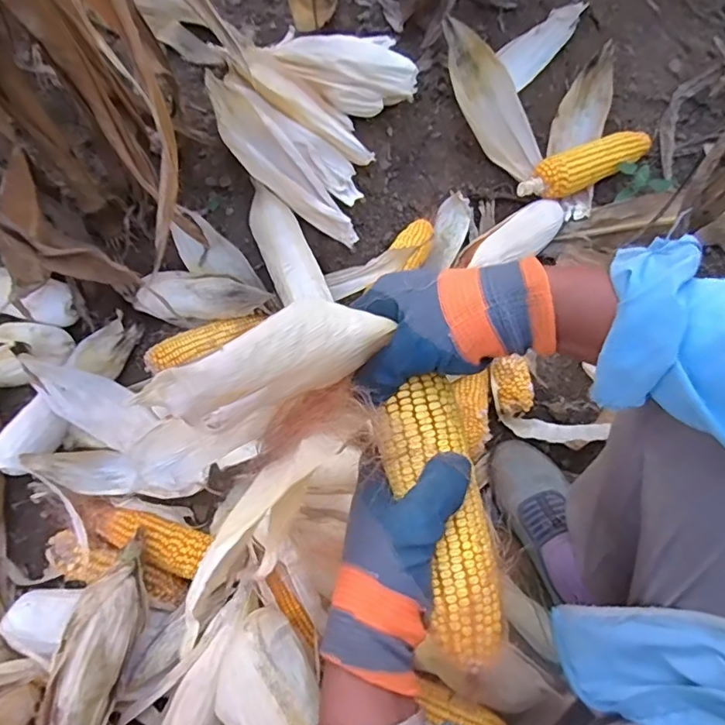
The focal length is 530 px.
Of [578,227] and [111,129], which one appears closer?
[111,129]

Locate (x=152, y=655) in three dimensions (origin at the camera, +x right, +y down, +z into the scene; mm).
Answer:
(-229, 319, 574)

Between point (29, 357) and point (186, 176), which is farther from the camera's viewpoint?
point (186, 176)

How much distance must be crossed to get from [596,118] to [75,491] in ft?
2.970

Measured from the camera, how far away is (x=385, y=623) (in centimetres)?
29.7

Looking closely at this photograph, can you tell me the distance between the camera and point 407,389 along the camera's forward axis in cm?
34.1

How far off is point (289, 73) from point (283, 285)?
0.918 feet

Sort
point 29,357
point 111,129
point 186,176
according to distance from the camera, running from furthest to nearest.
point 186,176, point 29,357, point 111,129

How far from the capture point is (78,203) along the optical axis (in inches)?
25.46

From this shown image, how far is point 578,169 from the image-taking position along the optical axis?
2.514 feet

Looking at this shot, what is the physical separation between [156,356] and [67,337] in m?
0.119

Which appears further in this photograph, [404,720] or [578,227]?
[578,227]

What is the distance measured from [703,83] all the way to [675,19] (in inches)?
5.78

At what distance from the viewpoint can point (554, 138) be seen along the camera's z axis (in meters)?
0.798

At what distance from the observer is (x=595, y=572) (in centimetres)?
52.5

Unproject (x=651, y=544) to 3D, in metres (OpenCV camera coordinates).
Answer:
(0.204, 0.128, 0.373)

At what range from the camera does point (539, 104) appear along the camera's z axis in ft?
2.733

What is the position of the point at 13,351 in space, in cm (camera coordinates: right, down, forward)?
(-41.3, -1.3, 62.5)

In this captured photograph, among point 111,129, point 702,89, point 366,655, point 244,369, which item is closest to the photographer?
point 244,369

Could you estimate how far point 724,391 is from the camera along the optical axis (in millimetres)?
265

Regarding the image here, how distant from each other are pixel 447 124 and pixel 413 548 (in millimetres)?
700

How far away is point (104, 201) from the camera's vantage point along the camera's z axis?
2.095 feet

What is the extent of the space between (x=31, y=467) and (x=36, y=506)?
62 millimetres
